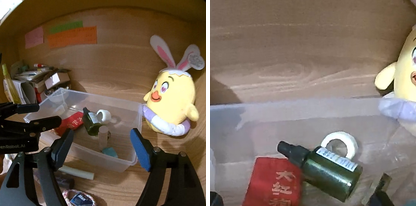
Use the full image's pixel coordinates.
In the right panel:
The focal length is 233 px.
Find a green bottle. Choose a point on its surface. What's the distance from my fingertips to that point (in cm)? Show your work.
Where the fingertips would meet: at (295, 194), depth: about 13.1 cm
Green bottle: at (329, 171), depth: about 22.0 cm
Forward = object depth - fingertip depth = 22.0 - 13.1 = 8.9 cm
Right of the fingertips: about 3.2 cm
Down from the fingertips: about 0.1 cm
Straight-line distance = sqrt(forward^2 + right^2 + down^2) = sqrt(8.9^2 + 3.2^2 + 0.1^2) = 9.5 cm
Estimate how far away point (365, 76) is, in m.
0.37
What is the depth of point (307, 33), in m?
0.30
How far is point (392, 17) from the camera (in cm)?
30.7
